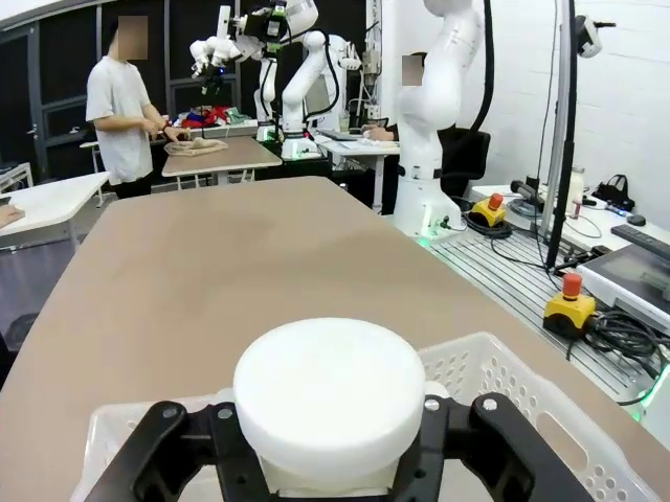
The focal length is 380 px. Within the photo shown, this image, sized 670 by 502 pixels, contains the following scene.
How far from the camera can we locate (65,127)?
3.84 meters

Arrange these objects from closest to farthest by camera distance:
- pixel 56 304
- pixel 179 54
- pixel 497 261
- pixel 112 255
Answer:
pixel 56 304 < pixel 112 255 < pixel 497 261 < pixel 179 54

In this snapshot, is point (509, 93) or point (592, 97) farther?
point (509, 93)

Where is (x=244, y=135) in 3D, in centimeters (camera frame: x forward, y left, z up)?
(367.3, 91.1, 125.2)

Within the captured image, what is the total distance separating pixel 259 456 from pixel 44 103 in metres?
5.49

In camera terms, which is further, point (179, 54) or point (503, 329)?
point (179, 54)

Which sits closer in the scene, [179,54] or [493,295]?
[493,295]

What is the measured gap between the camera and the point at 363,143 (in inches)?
87.77

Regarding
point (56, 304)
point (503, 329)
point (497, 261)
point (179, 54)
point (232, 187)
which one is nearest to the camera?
point (503, 329)

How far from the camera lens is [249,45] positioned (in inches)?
28.76

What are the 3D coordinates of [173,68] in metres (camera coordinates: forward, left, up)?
(4.157, 2.061, 2.437)

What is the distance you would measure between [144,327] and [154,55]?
4.89 meters

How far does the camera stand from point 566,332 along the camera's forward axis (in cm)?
57.9

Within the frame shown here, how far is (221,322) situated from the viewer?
417mm

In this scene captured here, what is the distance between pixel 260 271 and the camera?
0.53 metres

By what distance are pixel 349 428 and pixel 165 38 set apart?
5.21 m

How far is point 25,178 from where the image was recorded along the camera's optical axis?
313.1cm

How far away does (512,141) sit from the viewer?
9.691 ft

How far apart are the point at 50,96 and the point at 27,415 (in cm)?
521.3

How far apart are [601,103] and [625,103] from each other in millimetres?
209

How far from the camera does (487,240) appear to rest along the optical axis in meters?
0.99

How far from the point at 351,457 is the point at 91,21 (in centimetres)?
544.7

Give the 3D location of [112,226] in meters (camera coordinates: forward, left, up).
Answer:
(0.714, 0.472, 0.067)
